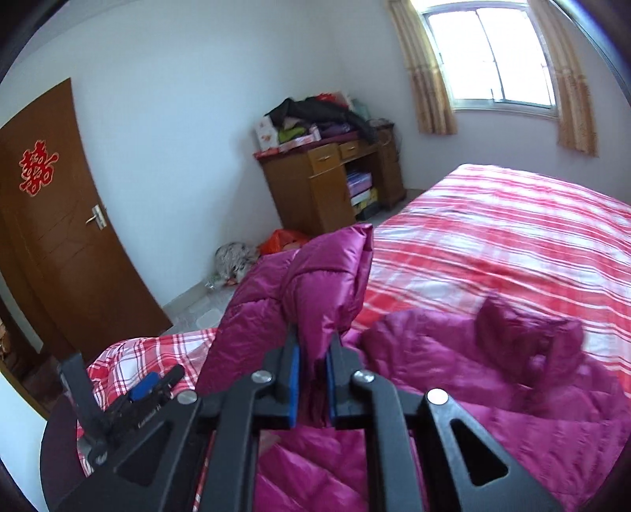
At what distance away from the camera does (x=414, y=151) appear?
1.849 metres

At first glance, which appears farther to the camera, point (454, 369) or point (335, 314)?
point (454, 369)

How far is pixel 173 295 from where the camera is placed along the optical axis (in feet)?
5.328

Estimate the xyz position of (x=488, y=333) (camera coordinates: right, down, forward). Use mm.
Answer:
(215, 77, 221)

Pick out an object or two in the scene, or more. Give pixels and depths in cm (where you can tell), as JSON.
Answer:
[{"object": "brown door", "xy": [59, 244]}, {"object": "red-and-white plaid bed", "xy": [513, 221], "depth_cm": 41.9}, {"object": "jacket", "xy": [316, 284], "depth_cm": 12.1}, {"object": "curtained window", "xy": [489, 55]}]

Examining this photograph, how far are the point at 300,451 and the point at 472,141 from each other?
214.1cm

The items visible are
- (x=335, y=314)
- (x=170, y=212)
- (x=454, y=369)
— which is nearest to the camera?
(x=335, y=314)

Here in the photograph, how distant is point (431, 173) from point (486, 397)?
2155mm

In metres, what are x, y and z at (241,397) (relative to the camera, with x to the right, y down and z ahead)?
(-0.022, 0.042, 0.068)

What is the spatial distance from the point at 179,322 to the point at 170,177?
1.024 metres

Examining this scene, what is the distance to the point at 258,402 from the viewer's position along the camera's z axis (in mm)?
71

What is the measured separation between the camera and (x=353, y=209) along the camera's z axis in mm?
1727

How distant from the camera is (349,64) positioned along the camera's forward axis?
5.576 ft

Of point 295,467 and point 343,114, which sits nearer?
point 295,467

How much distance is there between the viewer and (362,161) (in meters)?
1.896

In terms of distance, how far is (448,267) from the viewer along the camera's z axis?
0.365m

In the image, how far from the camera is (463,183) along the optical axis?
0.691 metres

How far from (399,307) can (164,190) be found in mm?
1658
